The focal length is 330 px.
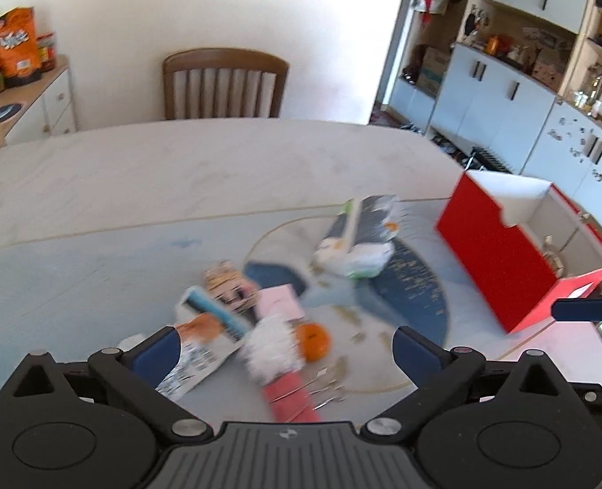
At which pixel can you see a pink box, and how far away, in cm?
(280, 303), 32.7 cm

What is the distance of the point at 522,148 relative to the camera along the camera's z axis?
1.813 metres

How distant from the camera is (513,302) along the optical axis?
13.70 inches

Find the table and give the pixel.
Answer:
(158, 177)

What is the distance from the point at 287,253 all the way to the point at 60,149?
473 millimetres

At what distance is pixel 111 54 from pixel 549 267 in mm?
1325

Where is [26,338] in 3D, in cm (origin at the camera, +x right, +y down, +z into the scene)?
(-27.4, 9.4, 23.8)

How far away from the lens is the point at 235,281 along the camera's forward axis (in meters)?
0.309

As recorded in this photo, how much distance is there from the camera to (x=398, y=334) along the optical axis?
5.12 inches

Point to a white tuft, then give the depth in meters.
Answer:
[273,345], 0.271 meters

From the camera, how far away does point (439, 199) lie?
56.3 cm

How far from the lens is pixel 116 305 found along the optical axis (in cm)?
29.5

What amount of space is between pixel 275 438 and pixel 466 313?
38.6cm

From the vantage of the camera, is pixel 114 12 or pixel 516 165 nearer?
pixel 114 12

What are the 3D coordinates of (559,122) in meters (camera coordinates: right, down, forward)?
(1.618, -0.764, 1.492)

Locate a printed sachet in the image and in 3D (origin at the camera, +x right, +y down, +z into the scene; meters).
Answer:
(191, 361), at (-0.095, 0.102, 0.267)

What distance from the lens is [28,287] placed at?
27.9 cm

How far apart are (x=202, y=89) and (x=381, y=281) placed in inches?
41.74

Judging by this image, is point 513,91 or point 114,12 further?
point 513,91

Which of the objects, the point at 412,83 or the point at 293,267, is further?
the point at 412,83

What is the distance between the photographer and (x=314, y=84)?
4.217ft
